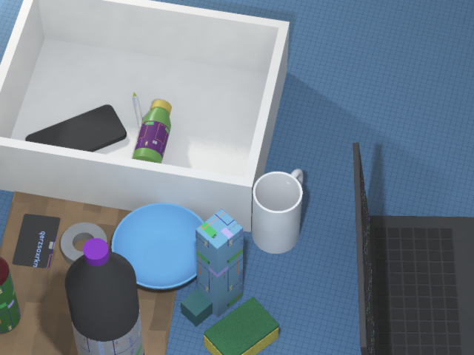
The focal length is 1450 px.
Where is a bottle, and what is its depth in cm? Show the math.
Pixel: (104, 302)
Edges: (68, 302), (137, 294)
Span in the image = sqrt((137 - 68)**2 + (302 - 294)**2) = 69 px
Real span ~ 8.6 cm
Distance from the camera = focal length * real span / span in the image = 1450 * 8.6 / 69 = 180.7 cm
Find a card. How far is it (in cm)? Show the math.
Pixel: (36, 241)
Edges: (18, 237), (54, 245)
Span in the image = sqrt((54 - 18)**2 + (245 - 237)**2) = 37 px
Real span ~ 5.3 cm
Distance from the camera = focal length * real span / span in the image = 1450 * 5.3 / 37 = 207.7 cm
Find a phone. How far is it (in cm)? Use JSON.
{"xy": [84, 131], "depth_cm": 219.1}
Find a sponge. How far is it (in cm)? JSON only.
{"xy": [242, 330], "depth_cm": 197.5}
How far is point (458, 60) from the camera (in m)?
2.283
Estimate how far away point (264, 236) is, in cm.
205.6
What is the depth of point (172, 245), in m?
2.087
